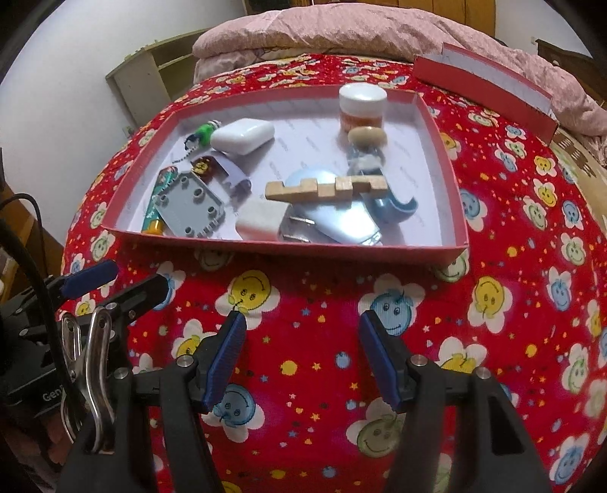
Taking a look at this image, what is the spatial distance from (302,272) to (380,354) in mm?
73

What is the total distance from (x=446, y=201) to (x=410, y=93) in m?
0.128

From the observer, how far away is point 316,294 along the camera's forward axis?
0.138 meters

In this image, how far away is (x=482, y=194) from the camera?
0.487 feet

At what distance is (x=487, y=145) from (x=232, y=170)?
25.7cm

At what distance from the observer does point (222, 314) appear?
0.139m

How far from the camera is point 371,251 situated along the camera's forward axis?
115 mm

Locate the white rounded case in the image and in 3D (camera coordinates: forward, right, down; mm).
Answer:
(242,137), at (166, -48, -94)

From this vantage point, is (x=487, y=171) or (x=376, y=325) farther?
(x=487, y=171)

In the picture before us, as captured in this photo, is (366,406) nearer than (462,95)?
Yes

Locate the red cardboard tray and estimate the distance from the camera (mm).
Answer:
(265, 248), 131 mm

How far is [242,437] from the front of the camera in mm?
105

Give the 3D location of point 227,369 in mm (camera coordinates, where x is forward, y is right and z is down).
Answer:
(87, -32, 48)

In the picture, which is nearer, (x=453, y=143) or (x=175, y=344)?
(x=175, y=344)

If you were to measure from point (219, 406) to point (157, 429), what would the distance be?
0.200 feet

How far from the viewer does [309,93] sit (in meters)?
0.197

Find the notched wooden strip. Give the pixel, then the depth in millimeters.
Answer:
[326, 187], 142 millimeters

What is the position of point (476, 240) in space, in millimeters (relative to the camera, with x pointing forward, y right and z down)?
(135, 124, -11)

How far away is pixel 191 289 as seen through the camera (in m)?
0.150

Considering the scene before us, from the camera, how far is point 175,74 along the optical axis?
3.090 ft
